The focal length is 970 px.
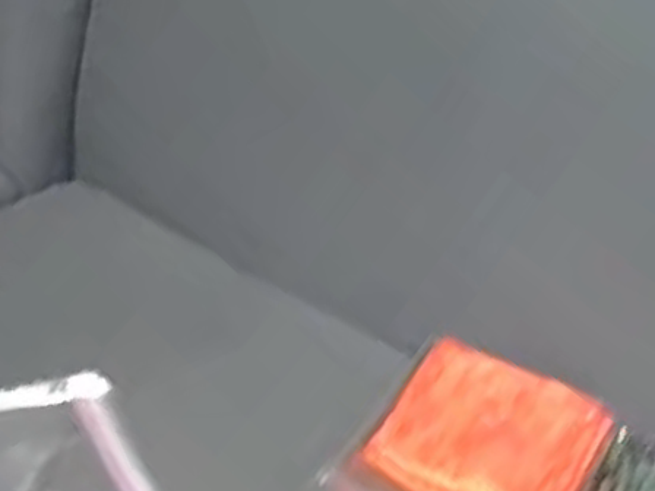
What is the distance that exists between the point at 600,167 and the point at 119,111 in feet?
1.305

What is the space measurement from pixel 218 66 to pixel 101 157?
5.21 inches

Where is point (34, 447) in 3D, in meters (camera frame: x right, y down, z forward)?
(-0.169, 0.117, 0.553)

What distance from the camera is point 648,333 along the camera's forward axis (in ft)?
2.432

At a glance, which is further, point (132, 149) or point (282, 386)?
point (132, 149)

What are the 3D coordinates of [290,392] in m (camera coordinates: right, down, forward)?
(-0.026, 0.101, 0.664)

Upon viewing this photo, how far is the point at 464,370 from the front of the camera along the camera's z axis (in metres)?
0.664

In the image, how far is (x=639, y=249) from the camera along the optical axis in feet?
2.443

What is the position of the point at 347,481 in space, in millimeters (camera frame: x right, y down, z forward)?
(12, 144, 587)

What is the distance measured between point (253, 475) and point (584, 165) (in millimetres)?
338

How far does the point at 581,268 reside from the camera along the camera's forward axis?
0.742 meters

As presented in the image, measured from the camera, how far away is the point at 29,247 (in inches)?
28.70

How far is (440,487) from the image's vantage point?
23.07 inches

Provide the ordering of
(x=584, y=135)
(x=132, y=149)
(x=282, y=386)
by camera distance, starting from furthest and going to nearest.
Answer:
(x=132, y=149) > (x=584, y=135) > (x=282, y=386)

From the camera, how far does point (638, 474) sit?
60.8 centimetres

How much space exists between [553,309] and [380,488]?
0.750 ft

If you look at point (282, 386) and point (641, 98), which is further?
point (641, 98)

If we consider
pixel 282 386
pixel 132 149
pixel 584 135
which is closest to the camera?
pixel 282 386

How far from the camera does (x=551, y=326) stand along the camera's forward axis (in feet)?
2.426

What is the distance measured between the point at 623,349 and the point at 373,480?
25.5 cm

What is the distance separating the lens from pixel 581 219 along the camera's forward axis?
0.742 metres

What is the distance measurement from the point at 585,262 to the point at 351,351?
200 millimetres
